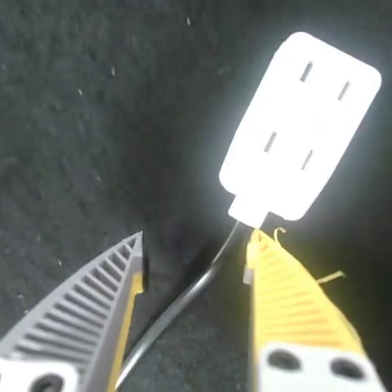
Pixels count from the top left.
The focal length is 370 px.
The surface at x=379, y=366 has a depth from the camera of 5.7 inches.
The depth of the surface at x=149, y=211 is 5.4 inches.
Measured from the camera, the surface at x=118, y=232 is 5.5 inches away.
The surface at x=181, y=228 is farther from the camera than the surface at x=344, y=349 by 2.4 inches.
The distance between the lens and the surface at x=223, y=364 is 5.7 inches.
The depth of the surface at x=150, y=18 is 5.0 inches.
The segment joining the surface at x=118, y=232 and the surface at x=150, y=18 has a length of 3.0 inches.
